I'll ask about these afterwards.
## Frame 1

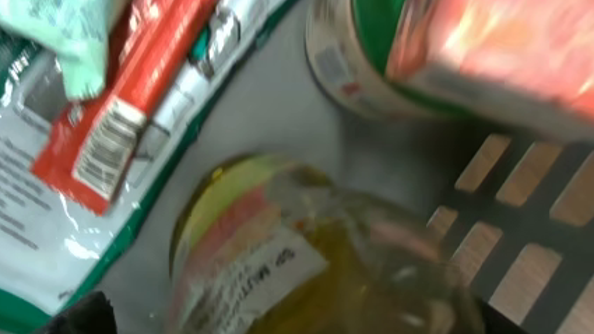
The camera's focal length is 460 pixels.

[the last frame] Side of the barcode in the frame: left.
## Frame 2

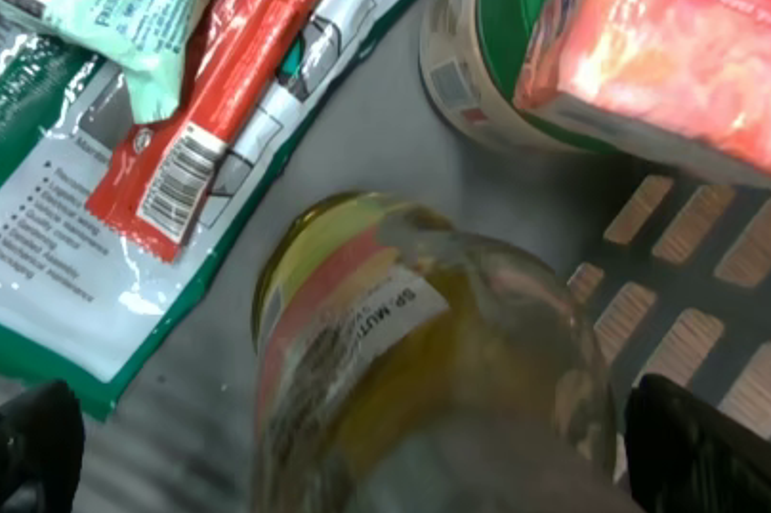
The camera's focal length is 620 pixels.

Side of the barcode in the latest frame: left.
